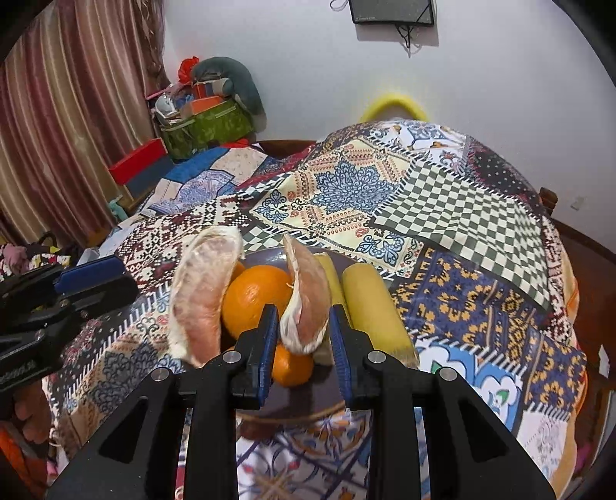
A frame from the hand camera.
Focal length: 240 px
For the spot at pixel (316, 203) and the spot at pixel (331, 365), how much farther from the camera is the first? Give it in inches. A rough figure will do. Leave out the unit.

7

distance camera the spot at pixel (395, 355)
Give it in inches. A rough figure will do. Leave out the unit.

5

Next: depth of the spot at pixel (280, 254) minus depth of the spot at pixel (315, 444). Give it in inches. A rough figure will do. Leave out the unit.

6

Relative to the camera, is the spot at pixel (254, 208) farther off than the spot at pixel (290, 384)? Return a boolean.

true

